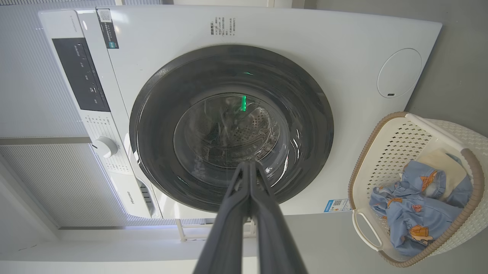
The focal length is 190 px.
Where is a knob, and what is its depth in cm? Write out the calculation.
Pixel: (105, 146)
Endpoints: (99, 137), (110, 156)
Span in pixels = sqrt((110 - 99)^2 + (156 - 137)^2) = 22 px
Real span: about 5.2 cm
Depth = focal length * real span / span in pixels = 190 * 5.2 / 22 = 44.9 cm
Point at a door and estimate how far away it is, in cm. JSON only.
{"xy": [305, 113], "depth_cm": 39.3}
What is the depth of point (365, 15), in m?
0.327
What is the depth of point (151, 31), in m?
0.322
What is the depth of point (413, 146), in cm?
41.0
